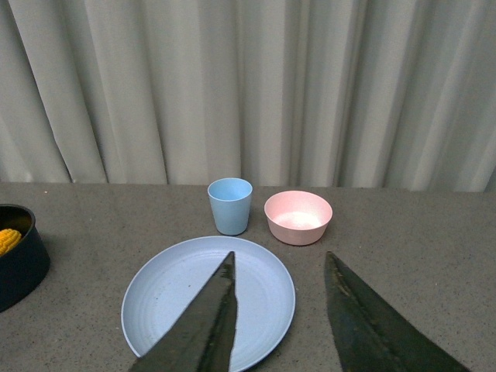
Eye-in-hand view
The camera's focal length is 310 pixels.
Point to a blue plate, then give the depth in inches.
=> 167,294, 17.2 in
